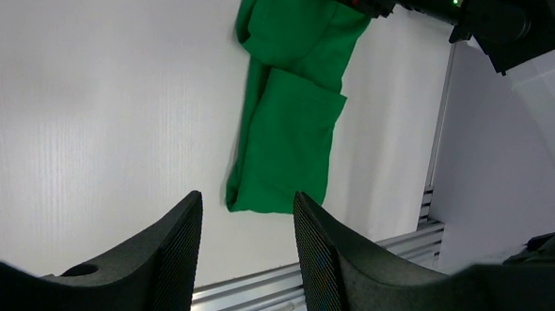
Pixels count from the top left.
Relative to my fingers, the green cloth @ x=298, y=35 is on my right.
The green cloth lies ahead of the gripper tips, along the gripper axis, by 35.1 cm.
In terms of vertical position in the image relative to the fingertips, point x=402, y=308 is further down.
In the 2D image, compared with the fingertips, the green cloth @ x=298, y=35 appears higher.
